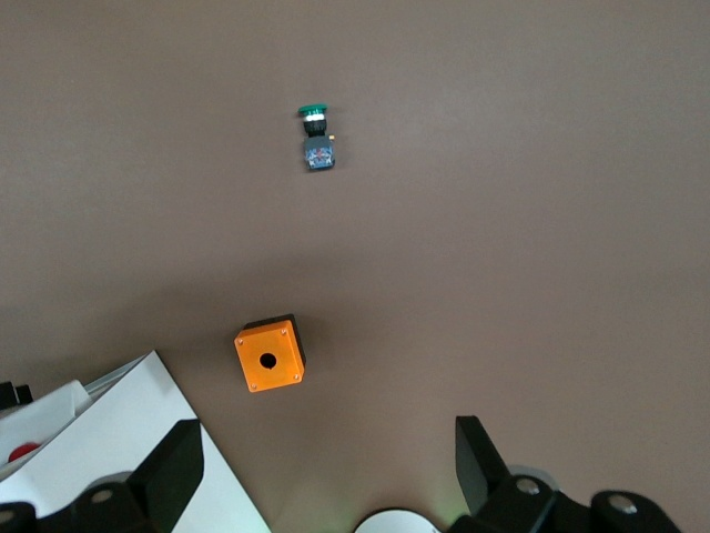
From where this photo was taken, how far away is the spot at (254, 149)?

Depth: 56.2 centimeters.

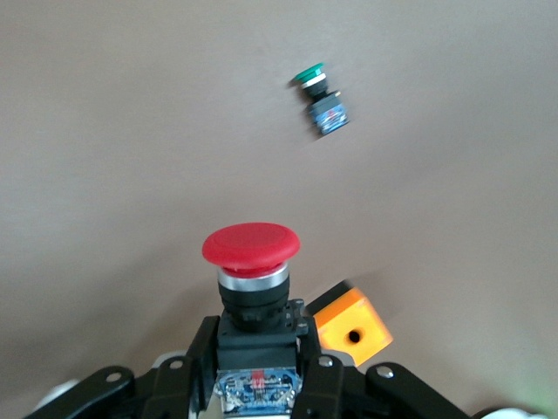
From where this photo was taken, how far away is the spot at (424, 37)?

Depth: 42.7 centimeters.

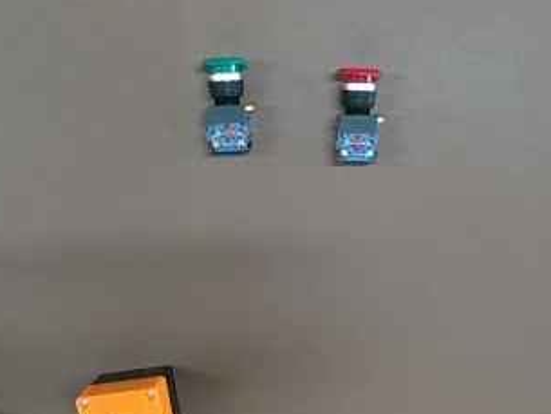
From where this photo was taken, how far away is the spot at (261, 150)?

Depth: 62.3 centimeters.

